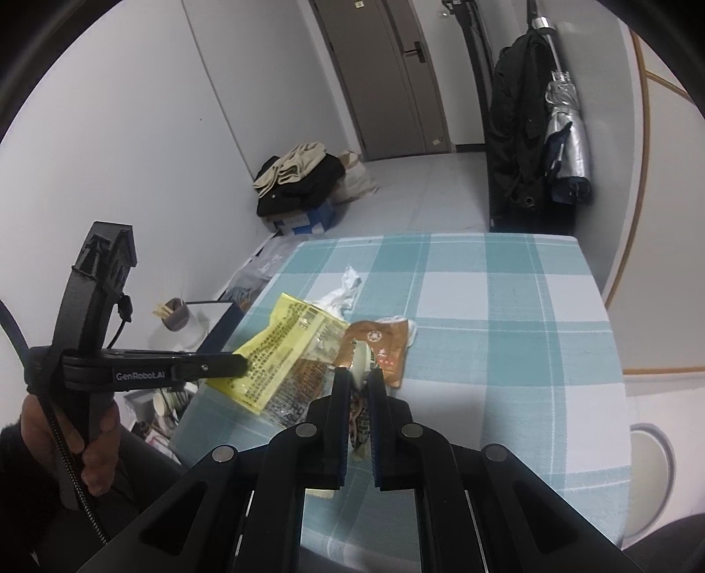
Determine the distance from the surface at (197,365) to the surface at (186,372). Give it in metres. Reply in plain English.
Straight line: 0.013 m.
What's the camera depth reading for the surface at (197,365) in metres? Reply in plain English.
0.160 m.
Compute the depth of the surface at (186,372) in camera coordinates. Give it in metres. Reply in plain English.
Around 0.147 m.
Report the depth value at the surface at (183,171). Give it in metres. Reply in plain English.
Estimated at 0.870 m.
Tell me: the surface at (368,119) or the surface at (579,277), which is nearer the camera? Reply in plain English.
That's the surface at (579,277).
